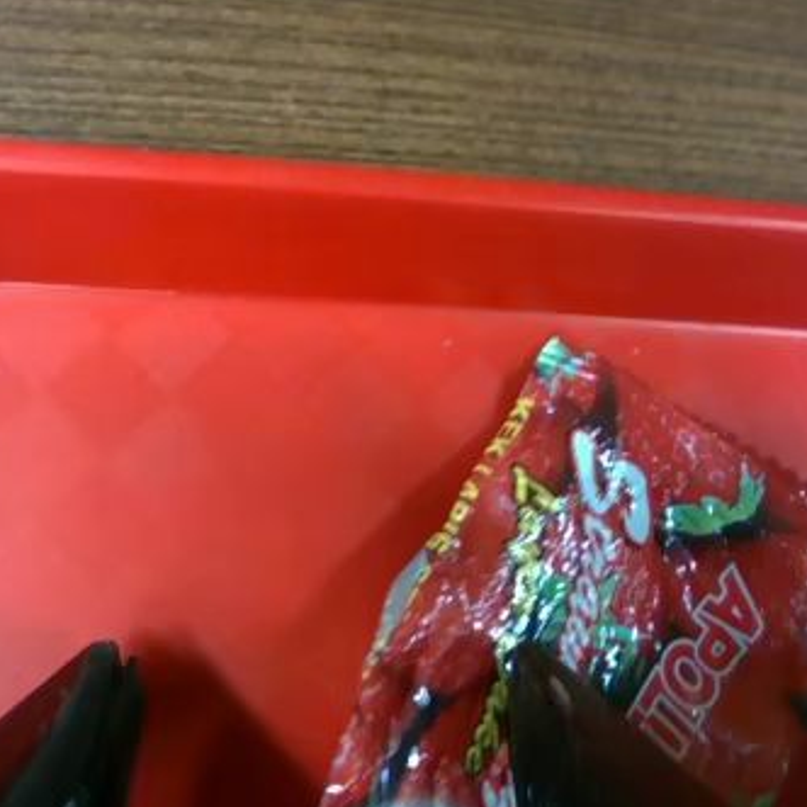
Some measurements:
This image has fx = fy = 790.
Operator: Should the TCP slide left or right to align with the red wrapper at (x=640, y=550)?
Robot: Right
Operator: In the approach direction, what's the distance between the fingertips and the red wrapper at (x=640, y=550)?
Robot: About 11mm
